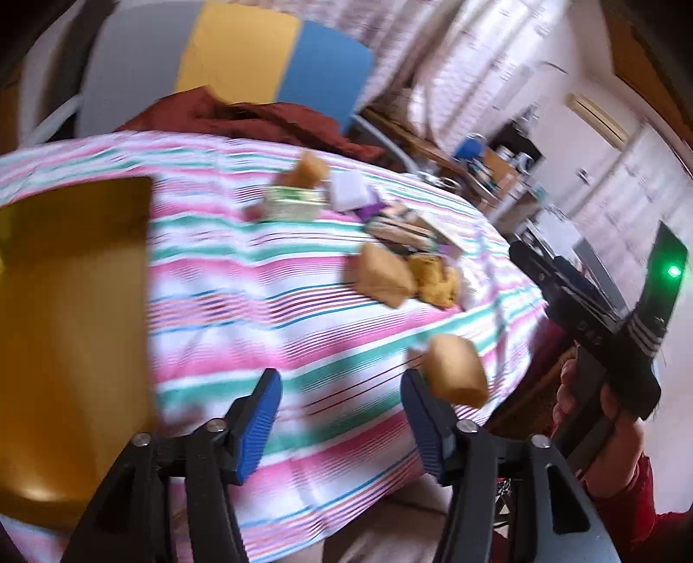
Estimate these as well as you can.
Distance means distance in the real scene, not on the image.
The estimated distance from the spot at pixel [252, 379] to the spot at pixel [134, 365] is 9.0 cm.
Out of the spot at pixel [457, 114] and the spot at pixel [194, 197], the one further from the camera is the spot at pixel [457, 114].
The range offset of the spot at pixel [513, 332] beyond the spot at pixel [252, 379] is 22.5 cm.
Seen from the camera, the spot at pixel [134, 365] lies at a depth of 14.3 cm.
The scene depth at the spot at pixel [264, 412] is 9.2 cm.
From the viewpoint of this photo, the spot at pixel [444, 239] is 39.0 cm away.
